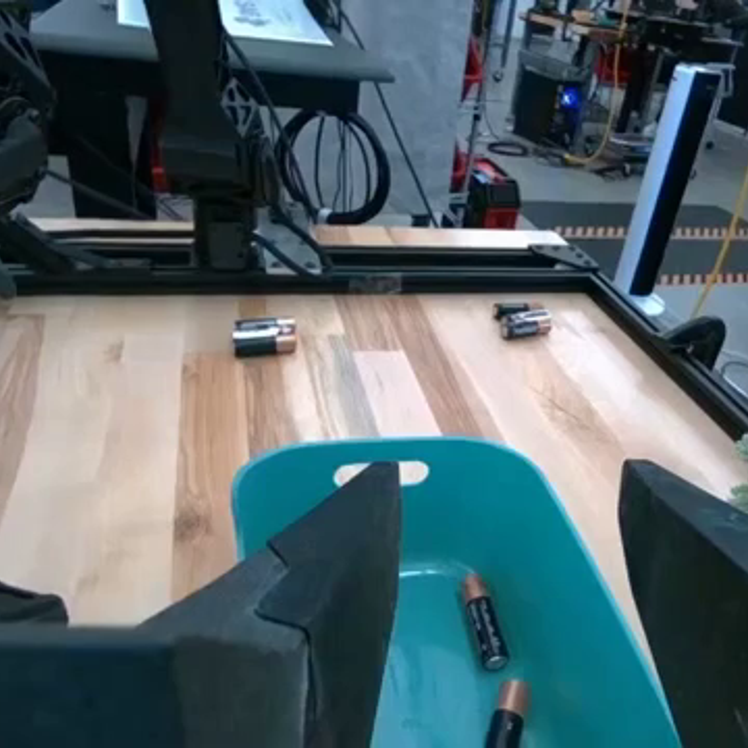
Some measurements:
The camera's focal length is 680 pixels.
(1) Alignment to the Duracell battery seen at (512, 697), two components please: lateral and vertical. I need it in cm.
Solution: right by 2.1, down by 17.8
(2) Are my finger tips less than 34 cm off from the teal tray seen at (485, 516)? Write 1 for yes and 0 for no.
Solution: 1
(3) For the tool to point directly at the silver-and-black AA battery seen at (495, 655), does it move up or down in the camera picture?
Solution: down
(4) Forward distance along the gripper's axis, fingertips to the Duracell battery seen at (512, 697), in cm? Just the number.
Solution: 13.0
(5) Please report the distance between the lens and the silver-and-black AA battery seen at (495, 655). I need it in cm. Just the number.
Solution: 31.3
